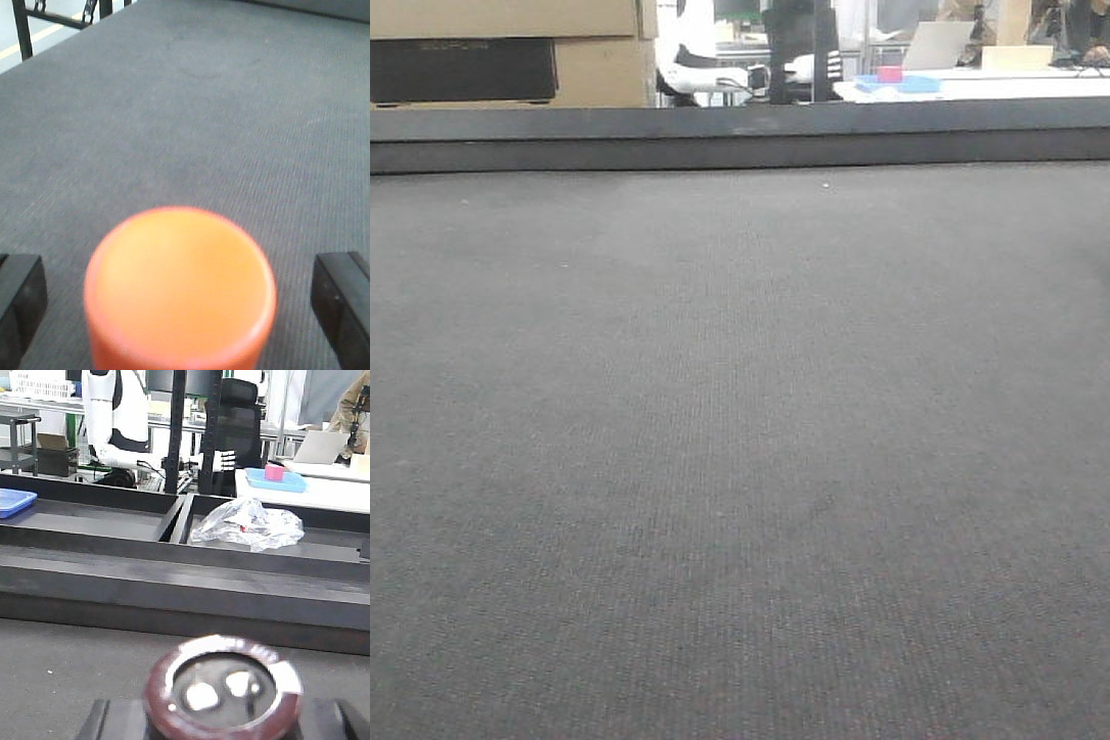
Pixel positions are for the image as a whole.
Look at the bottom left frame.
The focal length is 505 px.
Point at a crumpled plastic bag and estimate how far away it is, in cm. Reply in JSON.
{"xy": [246, 523], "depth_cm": 138.6}
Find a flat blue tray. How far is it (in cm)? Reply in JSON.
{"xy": [14, 502], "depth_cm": 155.5}
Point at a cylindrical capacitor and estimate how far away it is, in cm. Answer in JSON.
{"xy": [223, 719], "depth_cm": 9.5}
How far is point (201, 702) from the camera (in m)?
0.098
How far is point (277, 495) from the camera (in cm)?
194.0
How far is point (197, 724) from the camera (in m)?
0.094
